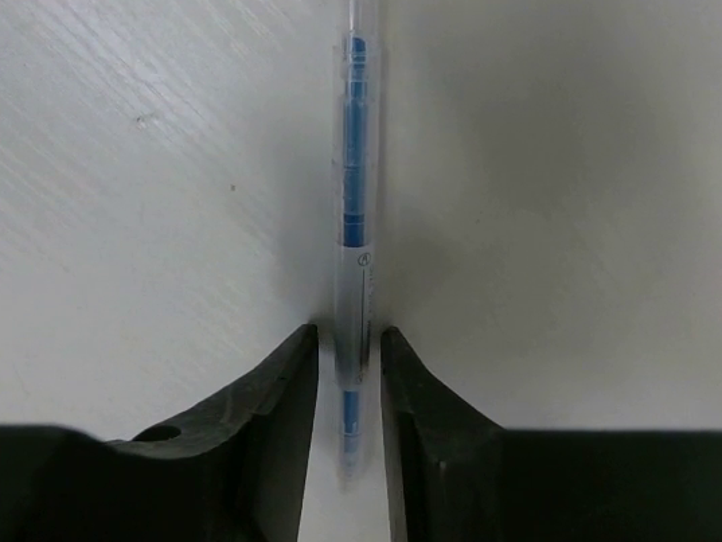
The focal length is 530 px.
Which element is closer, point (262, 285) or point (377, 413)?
point (262, 285)

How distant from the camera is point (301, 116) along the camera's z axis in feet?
0.368

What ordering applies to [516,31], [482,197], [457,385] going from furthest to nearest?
[457,385] > [482,197] > [516,31]

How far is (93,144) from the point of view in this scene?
4.67 inches

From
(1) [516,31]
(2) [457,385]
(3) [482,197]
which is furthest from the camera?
(2) [457,385]

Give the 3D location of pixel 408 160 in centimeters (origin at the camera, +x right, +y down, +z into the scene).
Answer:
(1.0, -2.4, 11.7)

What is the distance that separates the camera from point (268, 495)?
0.288ft

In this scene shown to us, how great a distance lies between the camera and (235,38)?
10.4cm

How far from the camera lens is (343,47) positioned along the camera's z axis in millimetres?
104

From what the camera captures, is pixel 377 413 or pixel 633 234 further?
pixel 377 413

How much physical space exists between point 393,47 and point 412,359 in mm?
64

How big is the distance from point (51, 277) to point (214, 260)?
0.046 m

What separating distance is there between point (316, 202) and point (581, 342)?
82mm

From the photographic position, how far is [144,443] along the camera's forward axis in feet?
0.227

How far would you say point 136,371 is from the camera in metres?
0.160

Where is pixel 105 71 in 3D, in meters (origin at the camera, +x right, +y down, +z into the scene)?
(-0.053, -0.041, 0.109)

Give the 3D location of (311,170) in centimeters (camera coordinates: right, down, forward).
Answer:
(-1.1, -2.3, 11.9)

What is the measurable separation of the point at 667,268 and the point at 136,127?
0.426ft

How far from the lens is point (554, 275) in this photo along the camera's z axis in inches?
5.19

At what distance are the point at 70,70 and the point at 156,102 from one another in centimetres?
1.8

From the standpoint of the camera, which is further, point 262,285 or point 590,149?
point 262,285

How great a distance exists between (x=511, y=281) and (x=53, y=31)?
0.115 metres

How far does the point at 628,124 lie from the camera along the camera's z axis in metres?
0.109
